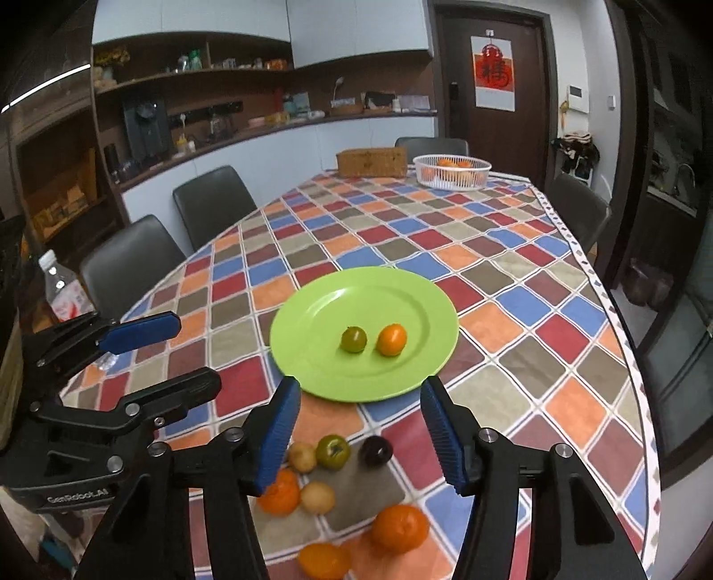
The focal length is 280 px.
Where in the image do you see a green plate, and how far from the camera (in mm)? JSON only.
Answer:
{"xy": [401, 294], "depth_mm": 359}

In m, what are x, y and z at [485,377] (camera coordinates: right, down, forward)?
(0.129, 0.073, 0.257)

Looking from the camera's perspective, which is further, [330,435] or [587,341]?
[587,341]

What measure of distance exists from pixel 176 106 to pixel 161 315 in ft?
5.74

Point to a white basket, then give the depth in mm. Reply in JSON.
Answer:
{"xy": [451, 175], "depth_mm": 739}

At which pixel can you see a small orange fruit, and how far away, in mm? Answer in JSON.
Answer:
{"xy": [391, 339], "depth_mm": 279}

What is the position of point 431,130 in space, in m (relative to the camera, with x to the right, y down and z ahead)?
(0.488, -1.218, 1.568)

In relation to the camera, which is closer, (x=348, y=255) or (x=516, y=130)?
(x=348, y=255)

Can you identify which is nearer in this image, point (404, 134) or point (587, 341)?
point (587, 341)

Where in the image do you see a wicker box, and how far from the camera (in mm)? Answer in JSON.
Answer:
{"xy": [372, 162], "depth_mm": 883}

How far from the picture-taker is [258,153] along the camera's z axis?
129.0 cm

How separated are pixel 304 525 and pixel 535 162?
259.1 cm

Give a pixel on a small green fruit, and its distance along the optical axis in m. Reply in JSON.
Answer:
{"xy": [353, 339], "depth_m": 0.288}

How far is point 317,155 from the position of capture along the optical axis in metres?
1.84

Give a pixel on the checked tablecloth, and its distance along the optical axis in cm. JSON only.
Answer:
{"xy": [513, 276], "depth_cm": 38.5}

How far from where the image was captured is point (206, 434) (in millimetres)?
231

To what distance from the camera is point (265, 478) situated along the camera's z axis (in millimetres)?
70

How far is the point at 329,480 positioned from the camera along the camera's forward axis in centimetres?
19.6

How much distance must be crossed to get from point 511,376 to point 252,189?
4.877 feet

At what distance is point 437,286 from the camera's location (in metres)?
0.38

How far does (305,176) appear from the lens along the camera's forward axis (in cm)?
174.5

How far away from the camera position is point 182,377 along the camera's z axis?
0.329 ft

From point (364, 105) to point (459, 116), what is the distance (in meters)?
0.78
